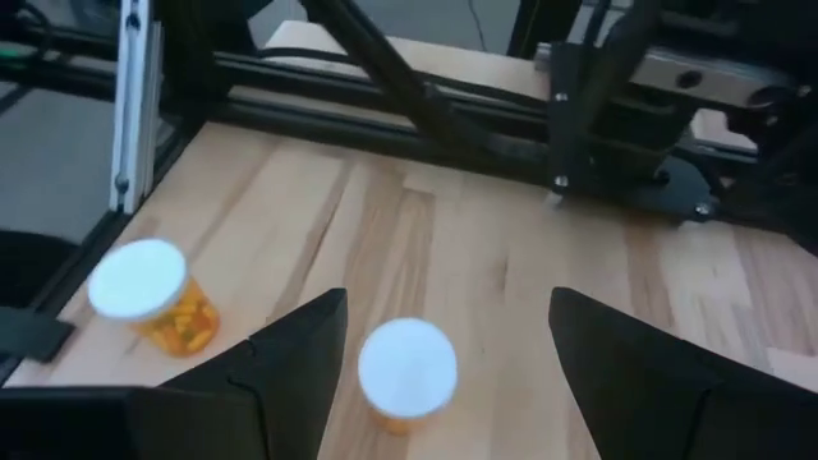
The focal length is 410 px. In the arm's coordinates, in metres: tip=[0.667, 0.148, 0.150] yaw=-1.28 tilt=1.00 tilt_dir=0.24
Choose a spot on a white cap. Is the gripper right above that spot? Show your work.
White cap: pixel (407, 362)
Spot straight below the gripper: (419, 394)
Offset right in the image ≈ -0.005 m
Offset up in the image ≈ 0.014 m
Image right, in the arm's axes = (cos(yaw), sin(yaw)) = (cos(-1.28), sin(-1.28)) = (0.287, -0.958)
Image up, in the arm's axes = (-sin(yaw), cos(yaw)) = (0.958, 0.287)
Move = offset right × image right + offset up × image up = -0.005 × (0.287, -0.958) + 0.014 × (0.958, 0.287) = (0.012, 0.009) m
Goal = tip + move = (0.667, 0.148) + (0.012, 0.009) = (0.679, 0.157) m
Distance to move = √(0.012² + 0.009²) = 0.015 m
Lined up (within 0.02 m)? 0.015 < 0.02, so yes
